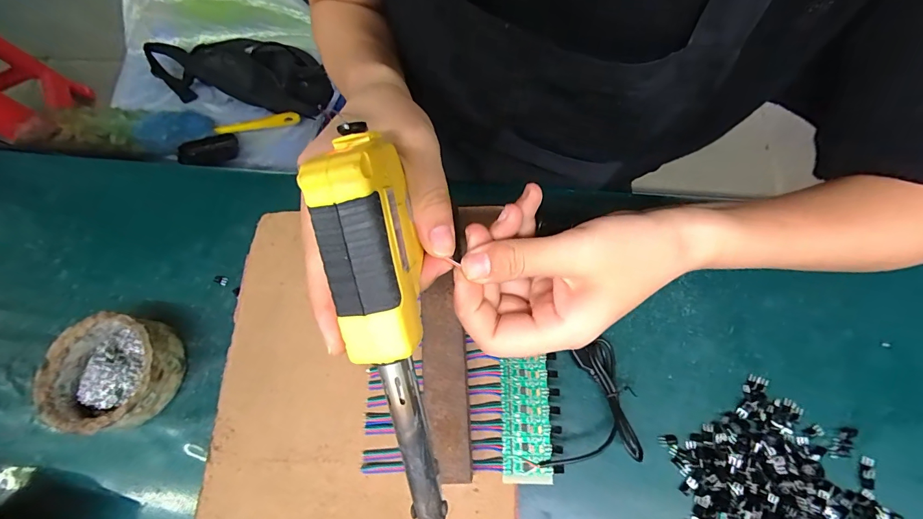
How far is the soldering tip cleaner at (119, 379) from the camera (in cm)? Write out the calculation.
Edges: (35, 373), (186, 372)
True span ≈ 11.4 cm
Span in pixels = √((186 − 35)² + (373 − 372)²) = 151 px
Focal length ≈ 390 px
Depth = focal length × true span ÷ span in pixels = 390 × 11.4 ÷ 151 = 29.4 cm
